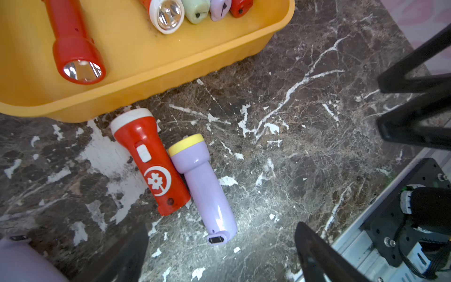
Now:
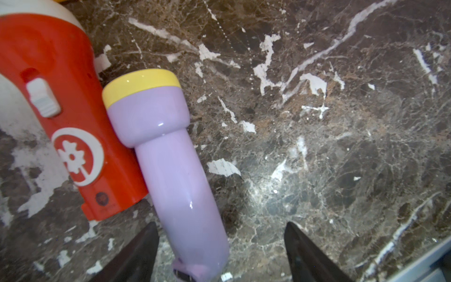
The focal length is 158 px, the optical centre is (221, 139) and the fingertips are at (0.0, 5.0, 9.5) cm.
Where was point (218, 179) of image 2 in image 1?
[225, 188]
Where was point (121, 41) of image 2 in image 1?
[165, 116]
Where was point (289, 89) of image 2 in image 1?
[259, 132]
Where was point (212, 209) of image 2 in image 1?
[226, 204]
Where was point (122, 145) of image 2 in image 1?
[178, 173]
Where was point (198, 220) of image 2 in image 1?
[220, 208]
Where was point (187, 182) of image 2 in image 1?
[212, 189]
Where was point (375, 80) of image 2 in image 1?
[305, 122]
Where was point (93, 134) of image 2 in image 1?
[166, 168]
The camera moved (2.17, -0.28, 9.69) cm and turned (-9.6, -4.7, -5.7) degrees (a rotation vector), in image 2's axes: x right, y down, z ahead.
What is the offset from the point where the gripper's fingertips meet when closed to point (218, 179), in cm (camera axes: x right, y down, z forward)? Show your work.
Same point in image 1: (225, 188)
Lens distortion: small, but non-square pixels can throw off triangulation
Depth ≈ 12.7 cm
Right of the camera ≈ -0.3 cm
Down from the camera ≈ 3.0 cm
Offset = (right, down, depth) - fingertips = (-0.3, 3.0, 12.7) - (0.0, 5.0, 9.5) = (-0.3, -2.0, 3.2) cm
Between the fingers? no
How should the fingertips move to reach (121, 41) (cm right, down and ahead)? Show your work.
Same point in image 1: (165, 116)
Lens distortion: small
With the camera's turn undone = (165, 116) rotated by (9.6, 4.7, 5.7) degrees = (181, 84)
Parallax in x = 181 - 121 = 60 px
Pixels from centre = 181 - 221 = -40 px
Depth = (focal length * move right - pixels from centre * move ahead) / parallax = (158 * 2.17 - (-40) * 9.69) / 60 = (342.86 - (-387.6)) / 60 = 730.46 / 60 = 12.2 cm
Right of the camera ≈ -7.8 cm
Down from the camera ≈ -7.2 cm
Offset = (right, down, depth) - fingertips = (-7.8, -7.2, 12.2) - (0.0, 5.0, 9.5) = (-7.8, -12.2, 2.7) cm
Between the fingers? no
